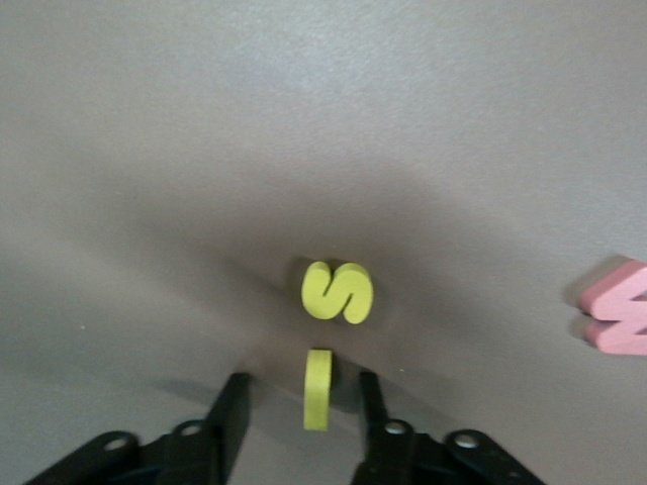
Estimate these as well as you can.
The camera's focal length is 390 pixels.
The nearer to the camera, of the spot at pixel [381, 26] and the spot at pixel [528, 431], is the spot at pixel [381, 26].
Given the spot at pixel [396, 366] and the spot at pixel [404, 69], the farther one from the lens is the spot at pixel [396, 366].
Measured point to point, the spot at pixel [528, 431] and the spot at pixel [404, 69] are 14.9 centimeters apart.
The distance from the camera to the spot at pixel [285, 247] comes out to 13.9 centimeters.
